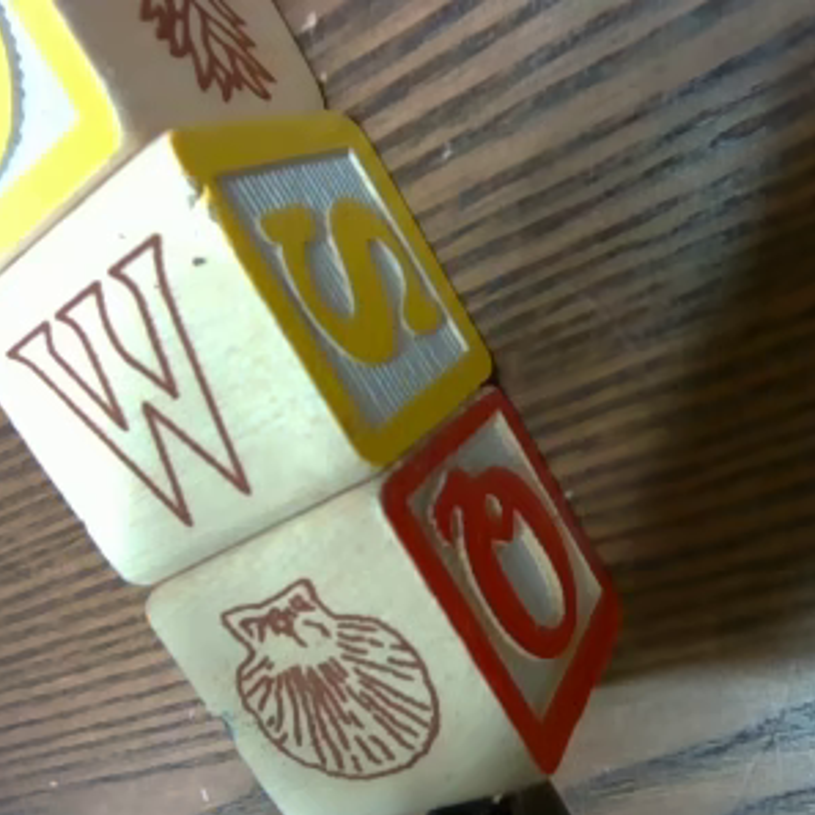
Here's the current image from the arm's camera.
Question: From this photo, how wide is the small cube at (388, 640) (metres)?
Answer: 0.041

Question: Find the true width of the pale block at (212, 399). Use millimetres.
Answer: 29

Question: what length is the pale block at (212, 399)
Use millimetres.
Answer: 41

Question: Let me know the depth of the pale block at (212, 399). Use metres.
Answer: 0.072

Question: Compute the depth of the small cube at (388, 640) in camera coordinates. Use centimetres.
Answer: 7.7

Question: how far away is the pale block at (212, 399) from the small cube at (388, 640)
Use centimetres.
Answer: 2.5

